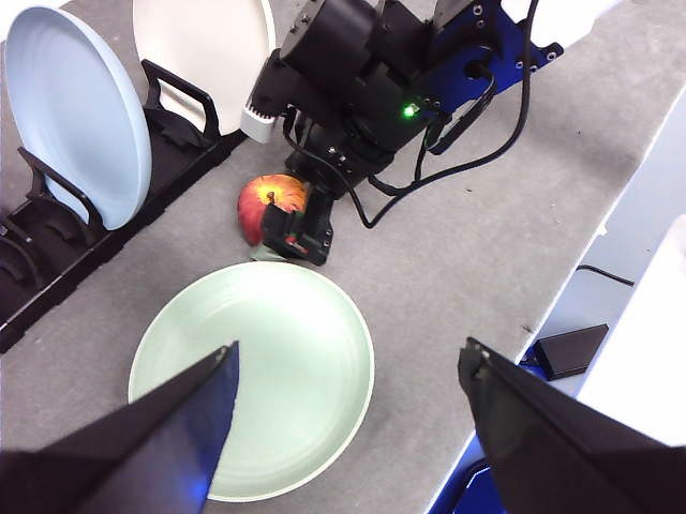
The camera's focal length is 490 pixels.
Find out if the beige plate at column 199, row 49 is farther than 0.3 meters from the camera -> yes
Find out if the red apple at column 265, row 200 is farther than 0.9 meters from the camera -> no
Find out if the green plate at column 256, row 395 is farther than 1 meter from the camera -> no
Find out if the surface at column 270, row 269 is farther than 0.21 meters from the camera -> yes
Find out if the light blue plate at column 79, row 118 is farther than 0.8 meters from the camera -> no
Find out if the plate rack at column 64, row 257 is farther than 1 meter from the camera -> no
